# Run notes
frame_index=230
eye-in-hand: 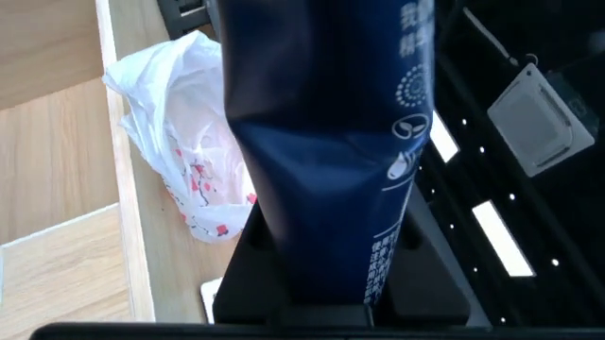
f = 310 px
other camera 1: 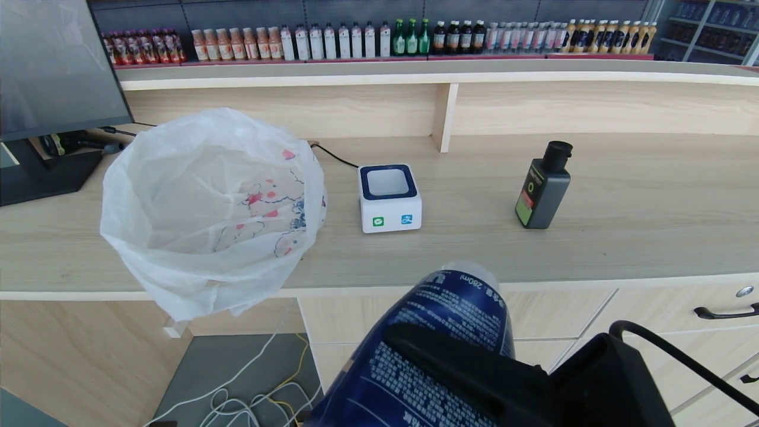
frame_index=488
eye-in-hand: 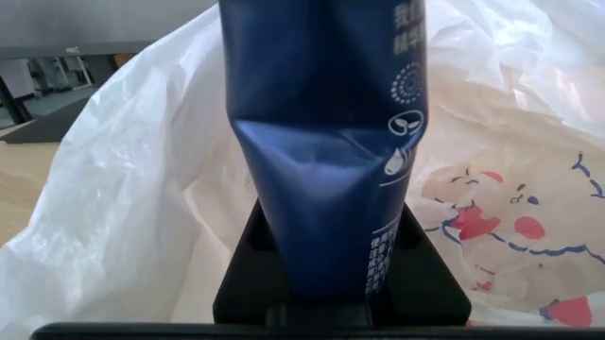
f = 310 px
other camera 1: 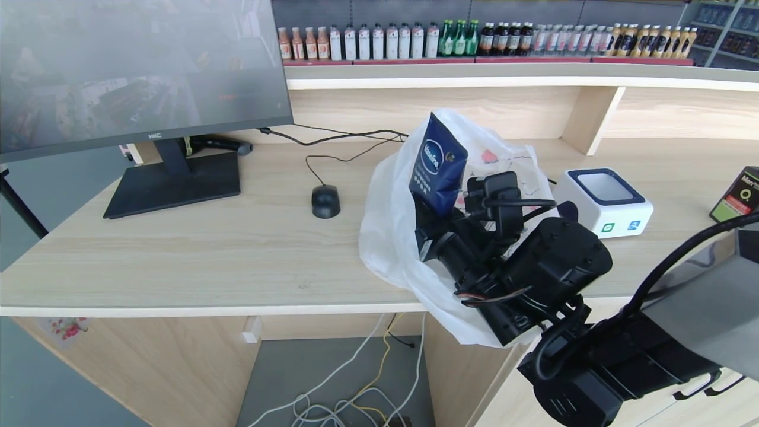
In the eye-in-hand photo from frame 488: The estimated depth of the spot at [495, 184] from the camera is 20.7 cm.
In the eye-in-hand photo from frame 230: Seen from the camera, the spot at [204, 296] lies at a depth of 36.0 cm.
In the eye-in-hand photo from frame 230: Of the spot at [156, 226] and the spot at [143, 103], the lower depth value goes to the spot at [143, 103].
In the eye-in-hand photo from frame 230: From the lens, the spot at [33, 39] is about 88.1 cm away.
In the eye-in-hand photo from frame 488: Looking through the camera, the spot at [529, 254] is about 19.6 cm away.
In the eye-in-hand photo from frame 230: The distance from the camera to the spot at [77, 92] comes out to 105.6 cm.
